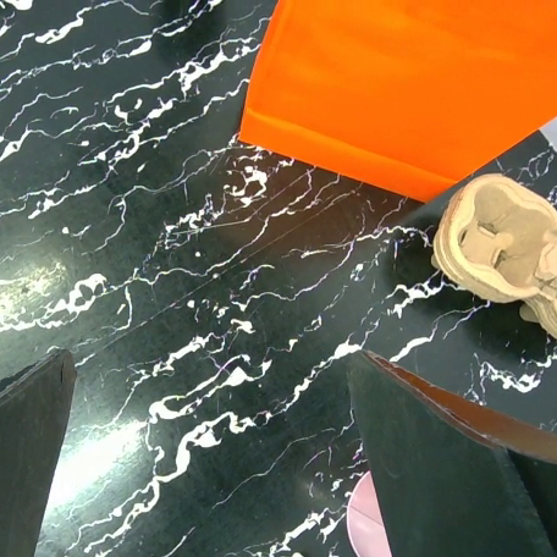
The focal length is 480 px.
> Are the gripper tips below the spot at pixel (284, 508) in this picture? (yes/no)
No.
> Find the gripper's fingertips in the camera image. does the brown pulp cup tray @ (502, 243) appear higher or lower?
Higher.
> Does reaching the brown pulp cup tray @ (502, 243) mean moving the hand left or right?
Right.
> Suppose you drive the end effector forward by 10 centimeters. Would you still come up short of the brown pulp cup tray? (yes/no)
Yes.
